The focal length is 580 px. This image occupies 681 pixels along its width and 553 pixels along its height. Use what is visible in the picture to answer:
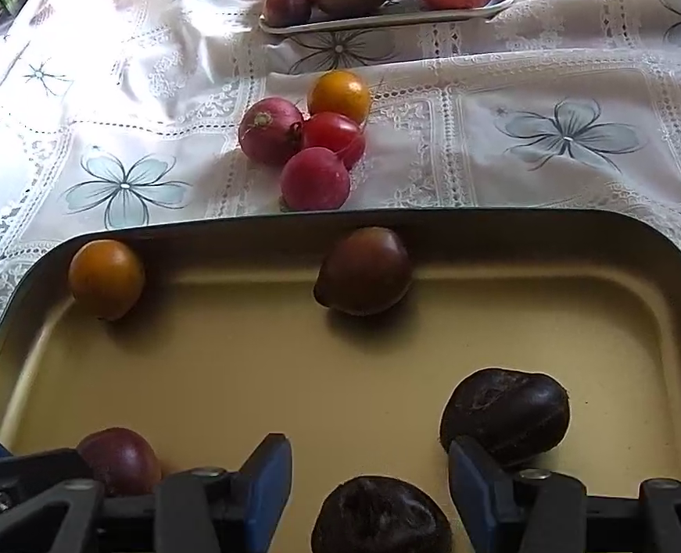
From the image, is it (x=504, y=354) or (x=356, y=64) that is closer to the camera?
(x=504, y=354)

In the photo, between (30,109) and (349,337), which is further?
(30,109)

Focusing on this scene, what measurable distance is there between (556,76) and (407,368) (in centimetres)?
21.2

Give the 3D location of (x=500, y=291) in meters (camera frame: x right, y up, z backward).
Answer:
(0.069, -0.006, -0.244)

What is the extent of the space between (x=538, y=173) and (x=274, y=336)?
0.152m

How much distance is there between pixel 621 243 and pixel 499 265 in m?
0.054

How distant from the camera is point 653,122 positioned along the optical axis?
29.3 cm

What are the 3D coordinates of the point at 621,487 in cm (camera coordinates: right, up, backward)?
(10.0, -7.5, -18.1)

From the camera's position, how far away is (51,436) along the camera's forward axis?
0.811 feet

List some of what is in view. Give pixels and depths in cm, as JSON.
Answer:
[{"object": "dark chestnut", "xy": [379, 534], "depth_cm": 16.7}, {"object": "brown fruit", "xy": [363, 272], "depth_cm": 23.7}, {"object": "white plate", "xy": [388, 20], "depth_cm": 38.3}, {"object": "dark red fruit", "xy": [119, 458], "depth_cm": 20.3}, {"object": "orange fruit", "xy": [106, 278], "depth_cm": 26.4}]

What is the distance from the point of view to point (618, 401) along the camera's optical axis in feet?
0.663

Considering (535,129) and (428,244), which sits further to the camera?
(535,129)

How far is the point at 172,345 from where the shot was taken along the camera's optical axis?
0.870ft

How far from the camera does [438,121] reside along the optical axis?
1.104ft

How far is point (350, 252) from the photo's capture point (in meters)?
0.240

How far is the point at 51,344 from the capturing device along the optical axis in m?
0.280

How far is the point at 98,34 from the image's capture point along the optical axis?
1.594 ft

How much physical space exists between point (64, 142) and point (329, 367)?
0.277 metres
